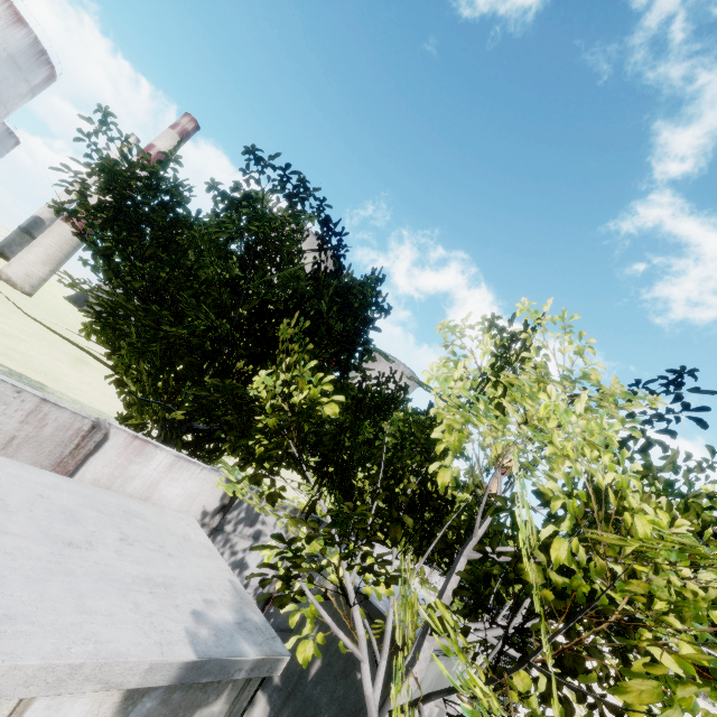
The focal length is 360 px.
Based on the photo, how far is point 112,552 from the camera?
2930 mm

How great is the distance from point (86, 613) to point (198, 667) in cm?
85

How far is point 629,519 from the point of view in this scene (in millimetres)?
2480

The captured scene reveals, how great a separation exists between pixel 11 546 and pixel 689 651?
14.3 ft

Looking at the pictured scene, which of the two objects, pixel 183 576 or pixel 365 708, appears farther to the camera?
pixel 365 708

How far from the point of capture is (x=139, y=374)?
272 inches

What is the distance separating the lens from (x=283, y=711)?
238 inches

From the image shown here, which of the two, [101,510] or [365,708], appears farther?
[365,708]

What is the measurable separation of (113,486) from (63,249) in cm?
6459

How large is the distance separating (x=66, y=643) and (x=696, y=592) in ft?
12.3

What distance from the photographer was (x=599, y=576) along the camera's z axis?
8.79ft

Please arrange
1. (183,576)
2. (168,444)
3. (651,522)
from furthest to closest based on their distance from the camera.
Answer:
(168,444) → (183,576) → (651,522)

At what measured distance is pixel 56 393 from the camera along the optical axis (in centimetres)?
1881

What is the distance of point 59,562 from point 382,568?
3.92 metres

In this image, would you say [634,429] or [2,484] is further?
[634,429]

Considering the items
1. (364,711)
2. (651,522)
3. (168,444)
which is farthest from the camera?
(168,444)

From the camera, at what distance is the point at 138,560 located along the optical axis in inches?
120

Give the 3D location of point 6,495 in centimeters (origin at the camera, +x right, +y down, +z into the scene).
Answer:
(-270, 105, 275)

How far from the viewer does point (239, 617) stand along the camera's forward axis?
127 inches

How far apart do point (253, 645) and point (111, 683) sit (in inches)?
46.9

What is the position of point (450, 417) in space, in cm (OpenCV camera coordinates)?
(117, 74, 454)

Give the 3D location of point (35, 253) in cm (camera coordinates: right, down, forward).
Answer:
(-4606, -1493, 5109)

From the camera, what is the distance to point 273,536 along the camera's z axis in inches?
137
